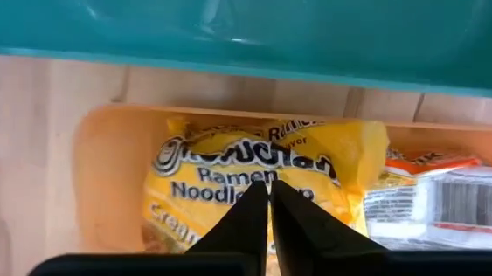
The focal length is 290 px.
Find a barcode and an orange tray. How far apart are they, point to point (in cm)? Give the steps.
Barcode: at (470, 203), depth ~ 13.8 cm
Orange tray: at (121, 135), depth ~ 17.5 cm
Gap across the image ~ 19.0 cm
Depth gap = 17.5 - 13.8 = 3.7 cm
Straight-line distance = sqrt(gap across the image**2 + depth gap**2) = sqrt(19.0**2 + 3.7**2) = 19.4 cm
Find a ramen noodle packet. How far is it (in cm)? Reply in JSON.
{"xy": [322, 156], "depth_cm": 12.5}
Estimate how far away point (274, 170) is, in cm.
13.4
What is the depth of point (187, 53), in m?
0.159
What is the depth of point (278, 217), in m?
0.089
